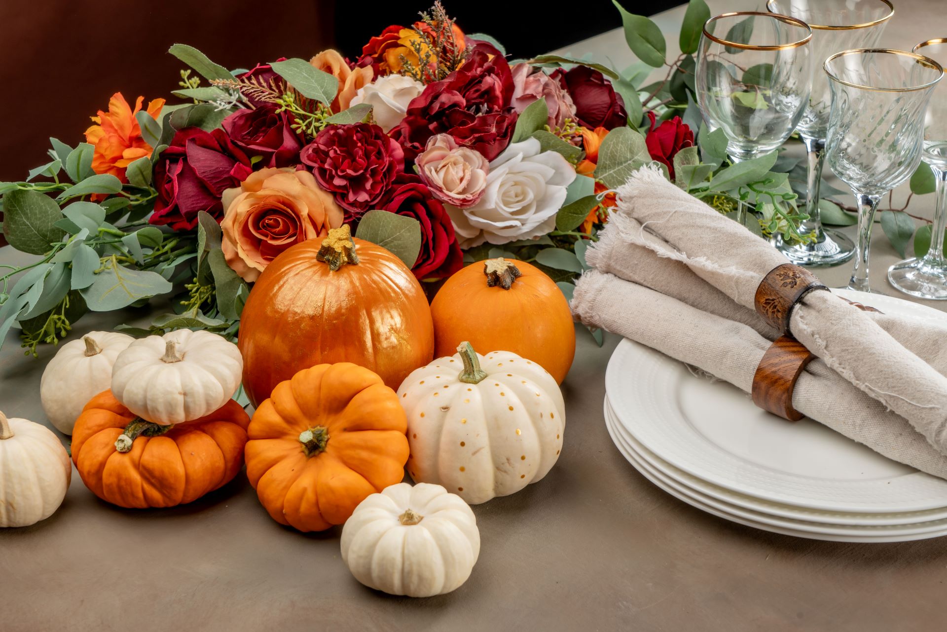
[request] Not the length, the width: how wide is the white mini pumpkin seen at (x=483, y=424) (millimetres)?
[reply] approximately 94 millimetres
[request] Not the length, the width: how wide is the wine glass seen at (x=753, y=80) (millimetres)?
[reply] approximately 84 millimetres
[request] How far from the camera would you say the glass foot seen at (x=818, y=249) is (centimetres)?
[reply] approximately 103 centimetres
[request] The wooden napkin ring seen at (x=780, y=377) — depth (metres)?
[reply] approximately 0.80 metres
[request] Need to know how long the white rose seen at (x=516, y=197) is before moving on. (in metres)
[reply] approximately 0.10 metres
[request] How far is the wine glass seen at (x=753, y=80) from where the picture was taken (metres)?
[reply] approximately 0.93 metres
